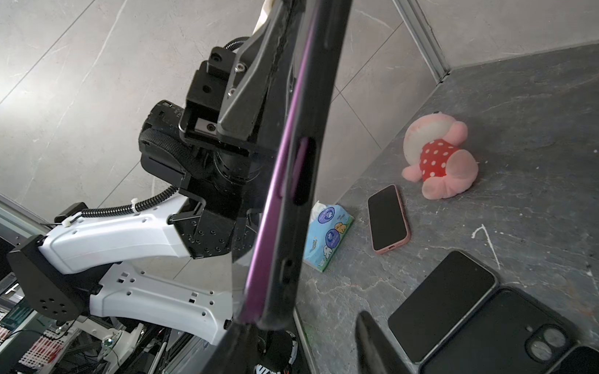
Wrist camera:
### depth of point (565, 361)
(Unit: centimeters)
22.5

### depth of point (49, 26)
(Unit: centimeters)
50.8

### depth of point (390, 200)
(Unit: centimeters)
51.5

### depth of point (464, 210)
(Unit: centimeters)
39.0

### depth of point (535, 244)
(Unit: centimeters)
29.5

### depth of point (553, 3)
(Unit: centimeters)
42.9

